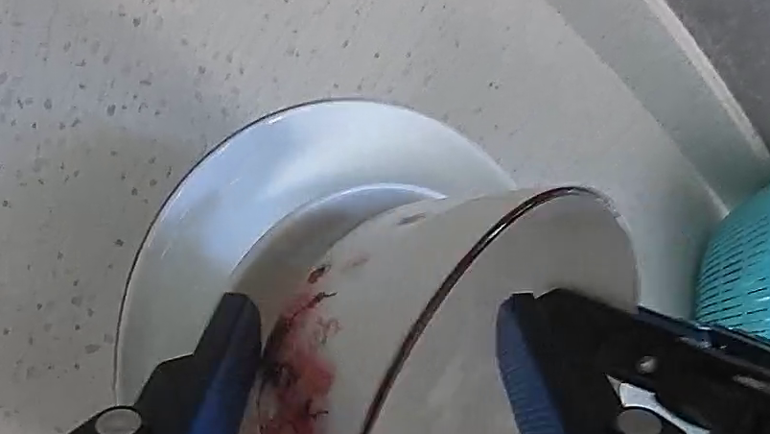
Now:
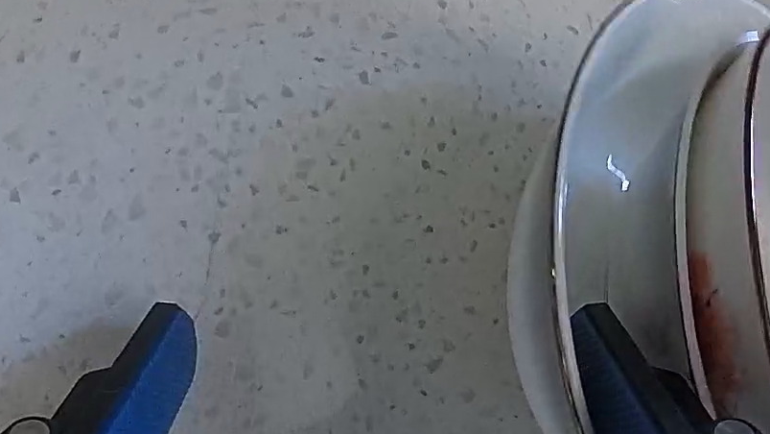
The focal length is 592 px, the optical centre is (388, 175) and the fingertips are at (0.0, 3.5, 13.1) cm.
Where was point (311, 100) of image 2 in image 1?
[63, 115]
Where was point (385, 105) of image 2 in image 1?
[120, 137]
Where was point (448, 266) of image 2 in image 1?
[121, 273]
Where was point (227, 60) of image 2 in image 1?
[15, 65]
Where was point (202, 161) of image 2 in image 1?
out of view
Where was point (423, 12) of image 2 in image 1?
[182, 72]
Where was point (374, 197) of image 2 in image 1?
[84, 202]
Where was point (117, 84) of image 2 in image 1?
out of view
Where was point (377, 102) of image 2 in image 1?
[114, 132]
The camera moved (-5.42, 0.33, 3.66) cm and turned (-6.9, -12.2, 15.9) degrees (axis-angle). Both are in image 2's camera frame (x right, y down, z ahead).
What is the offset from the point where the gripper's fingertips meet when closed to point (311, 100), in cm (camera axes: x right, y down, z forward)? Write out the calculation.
Match in image 1: (63, 115)
Lens distortion: too large to triangulate
Depth by eye ≈ 15.6 cm
Right of the camera = (x − centre x) × depth / focal length = (311 − 388) × 15.6 / 592 = -2.0 cm
Down from the camera = (y − centre y) × depth / focal length = (100 − 175) × 15.6 / 592 = -2.0 cm
From the fingertips = (right, down, depth) − fingertips = (-2.0, -2.0, 15.6) − (0.0, 3.5, 13.1) = (-2.0, -5.5, 2.5) cm
Between the fingers? no
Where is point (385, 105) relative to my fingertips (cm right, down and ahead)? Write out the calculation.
Match in image 1: (120, 137)
Lens distortion: too large to triangulate
Depth by eye ≈ 16.3 cm
Right of the camera = (x − centre x) × depth / focal length = (385 − 388) × 16.3 / 592 = -0.1 cm
Down from the camera = (y − centre y) × depth / focal length = (105 − 175) × 16.3 / 592 = -1.9 cm
From the fingertips = (right, down, depth) − fingertips = (-0.1, -1.9, 16.3) − (0.0, 3.5, 13.1) = (-0.1, -5.4, 3.2) cm
Between the fingers? no
